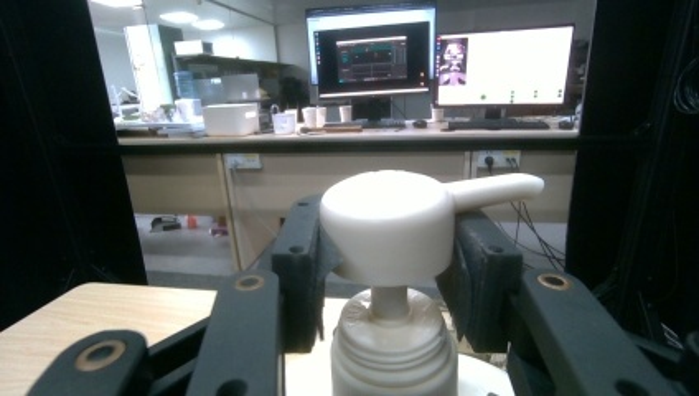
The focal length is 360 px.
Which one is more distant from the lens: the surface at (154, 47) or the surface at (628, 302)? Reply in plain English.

The surface at (154, 47) sits farther back.

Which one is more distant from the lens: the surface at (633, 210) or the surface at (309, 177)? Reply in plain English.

The surface at (309, 177) sits farther back.

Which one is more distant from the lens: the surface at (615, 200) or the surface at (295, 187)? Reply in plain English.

The surface at (295, 187) sits farther back.

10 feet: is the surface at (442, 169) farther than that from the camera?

no

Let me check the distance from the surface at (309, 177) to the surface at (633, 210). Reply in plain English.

That's roughly 4.1 feet.

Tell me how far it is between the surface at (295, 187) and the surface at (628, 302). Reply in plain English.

My estimate is 4.5 feet.

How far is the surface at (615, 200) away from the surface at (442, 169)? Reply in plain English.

approx 2.2 feet

